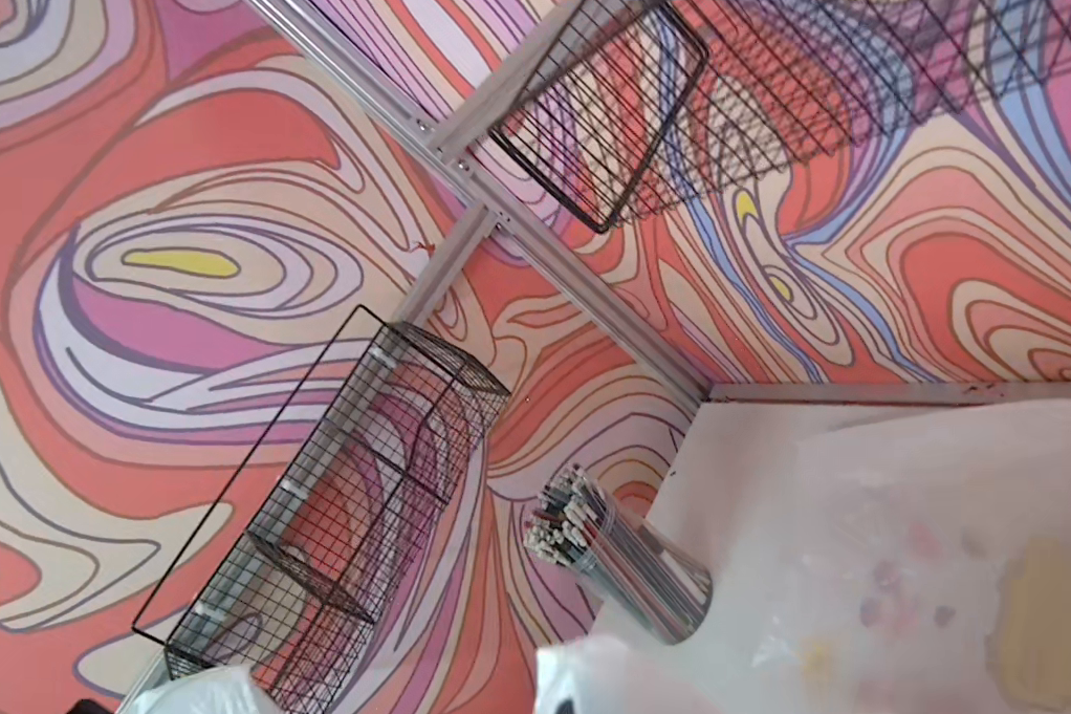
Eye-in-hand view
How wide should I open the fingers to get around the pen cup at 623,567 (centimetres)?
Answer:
Somewhere near 8.0 cm.
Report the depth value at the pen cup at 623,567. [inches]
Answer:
The depth is 26.5 in.
